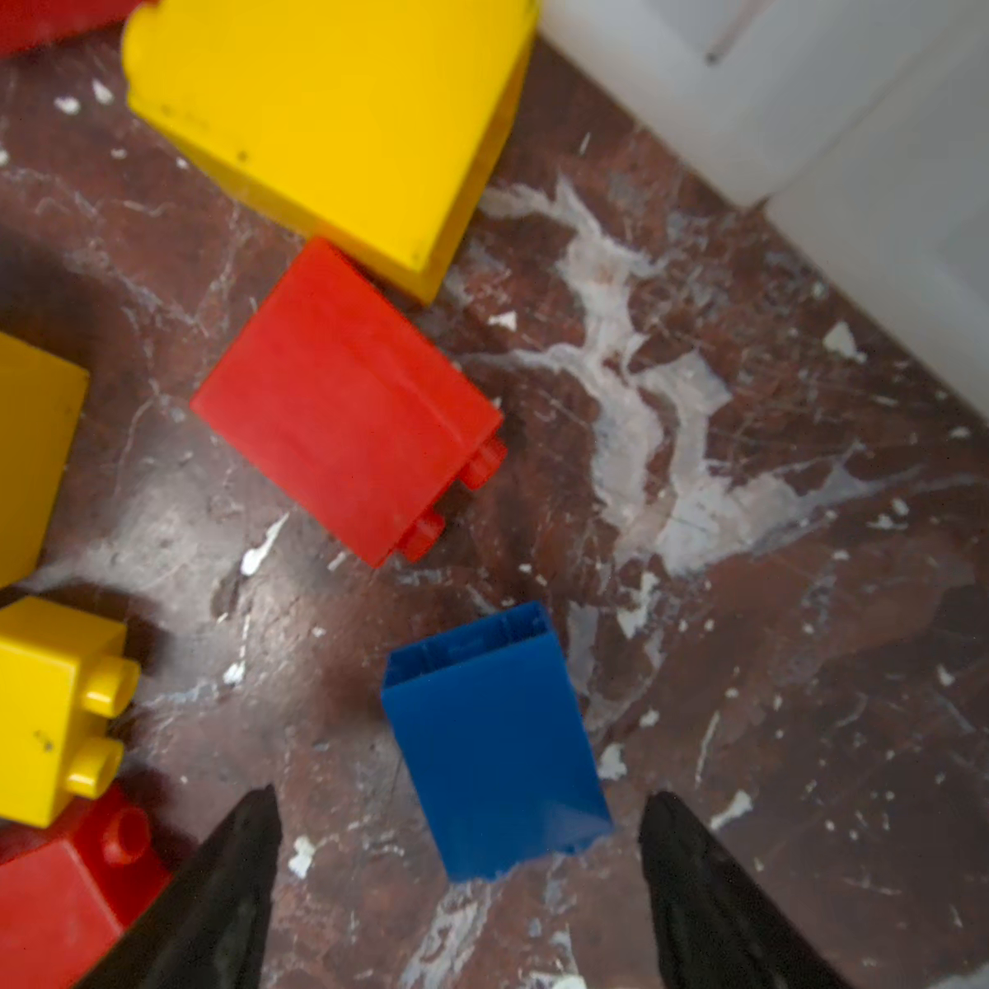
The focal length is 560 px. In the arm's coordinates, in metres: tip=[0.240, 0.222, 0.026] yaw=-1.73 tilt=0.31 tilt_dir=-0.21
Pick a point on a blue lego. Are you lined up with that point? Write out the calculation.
Blue lego: at (495, 743)
Where the gripper would land: (458, 799)
Error right in the image ≈ 0.006 m
Error up in the image ≈ 0.010 m
Image right, in the arm's axes = (cos(yaw), sin(yaw)) = (cos(-1.73), sin(-1.73)) = (-0.159, -0.987)
Image up, in the arm's axes = (-sin(yaw), cos(yaw)) = (0.987, -0.159)
Move = error right × image right + error up × image up = 0.006 × (-0.159, -0.987) + 0.010 × (0.987, -0.159) = (0.009, -0.008) m
Goal = tip + move = (0.240, 0.222) + (0.009, -0.008) = (0.249, 0.214) m
Length of the move = √(0.009² + (-0.008)²) = 0.012 m
Lined up (within 0.02 m)? 0.012 < 0.02, so yes
